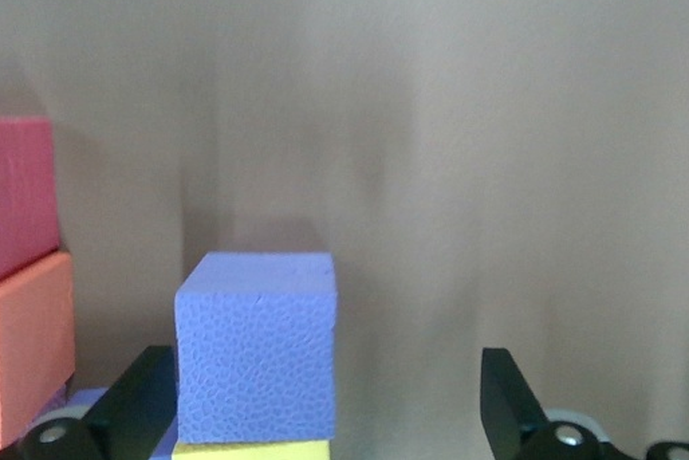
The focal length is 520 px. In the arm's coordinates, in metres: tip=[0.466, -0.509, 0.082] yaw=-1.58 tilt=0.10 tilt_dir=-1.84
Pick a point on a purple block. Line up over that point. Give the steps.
Purple block: pixel (254, 313)
Going straight down, the gripper lands at: (326, 354)
Error right in the picture ≈ -0.024 m
Error up in the picture ≈ 0.017 m
Picture right, in the arm's axes = (cos(yaw), sin(yaw)) = (cos(-1.58), sin(-1.58)) = (-0.009, -1.000)
Picture up, in the arm's axes = (-sin(yaw), cos(yaw)) = (1.000, -0.009)
Move = error right × picture right + error up × picture up = -0.024 × (-0.009, -1.000) + 0.017 × (1.000, -0.009) = (0.017, 0.024) m
Target = tip + move = (0.466, -0.509) + (0.017, 0.024) = (0.483, -0.485) m
Length of the move = √(0.017² + 0.024²) = 0.029 m
Already lined up (within 0.02 m)? 0.029 ≥ 0.02, so no
